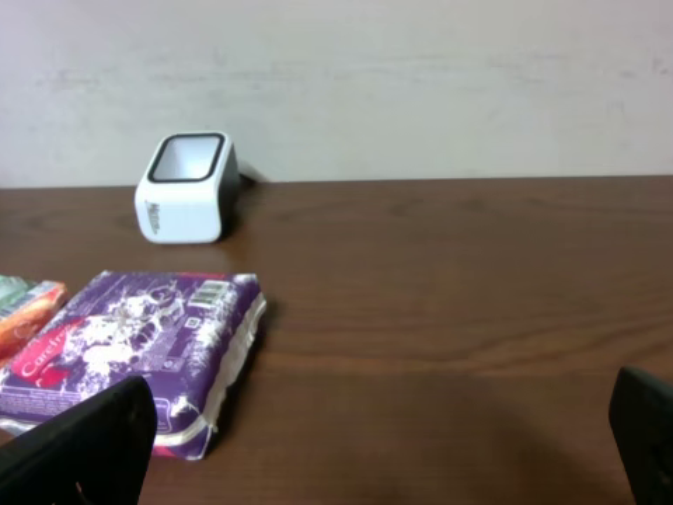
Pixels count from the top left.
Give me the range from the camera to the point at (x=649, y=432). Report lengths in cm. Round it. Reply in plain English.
The photo places the point at (x=649, y=432) at a depth of 8 centimetres.
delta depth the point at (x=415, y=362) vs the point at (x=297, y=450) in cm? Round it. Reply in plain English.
Depth-wise, the point at (x=415, y=362) exceeds the point at (x=297, y=450) by 5 centimetres.
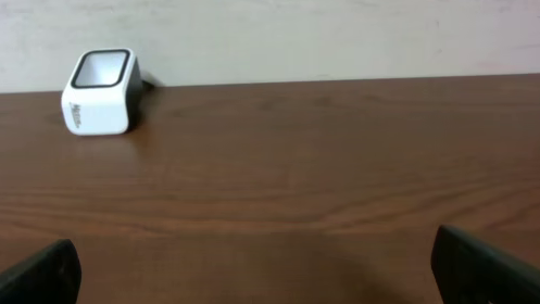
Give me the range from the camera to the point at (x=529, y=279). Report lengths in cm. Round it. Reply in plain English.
The photo places the point at (x=529, y=279) at a depth of 7 centimetres.
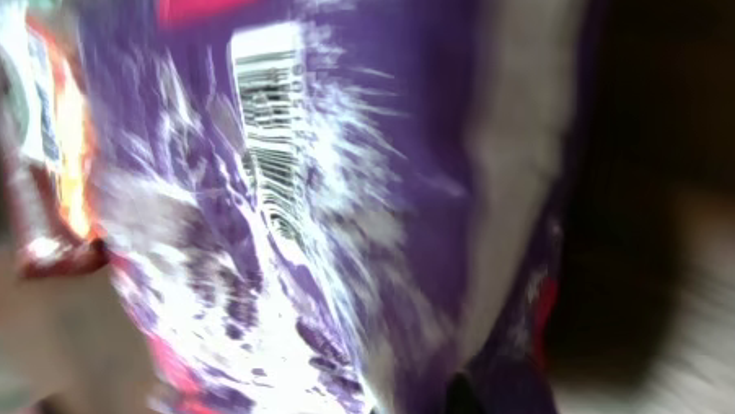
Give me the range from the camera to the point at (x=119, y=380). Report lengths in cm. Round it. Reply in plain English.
The photo places the point at (x=119, y=380) at a depth of 40 centimetres.
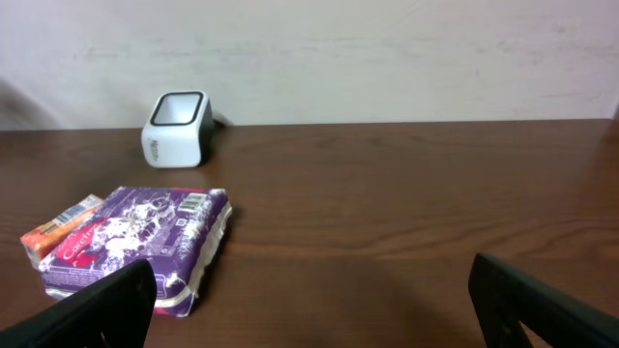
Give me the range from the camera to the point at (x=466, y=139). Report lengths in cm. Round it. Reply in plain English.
The photo places the point at (x=466, y=139) at a depth of 52 centimetres.
